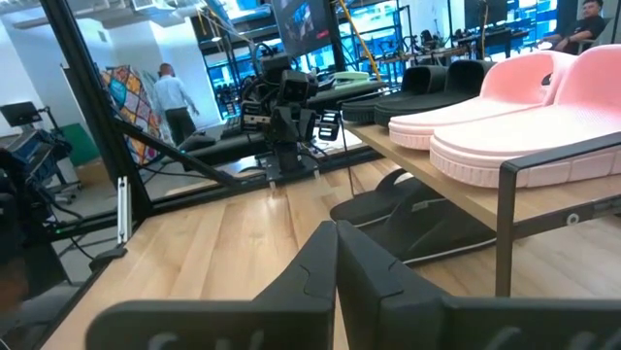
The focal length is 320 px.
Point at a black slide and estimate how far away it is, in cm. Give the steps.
Location: (423, 77)
Edges: (342, 117), (445, 69)
Span in the image = sqrt((445 - 342)^2 + (117 - 69)^2) = 114 px
True span: about 16.1 cm
Distance from the camera = focal length * true span / span in the image = 320 * 16.1 / 114 = 45.2 cm
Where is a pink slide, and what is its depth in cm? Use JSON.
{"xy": [514, 92], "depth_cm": 32.4}
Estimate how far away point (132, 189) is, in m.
0.703
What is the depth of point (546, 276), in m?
0.320
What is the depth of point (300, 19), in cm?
111.3
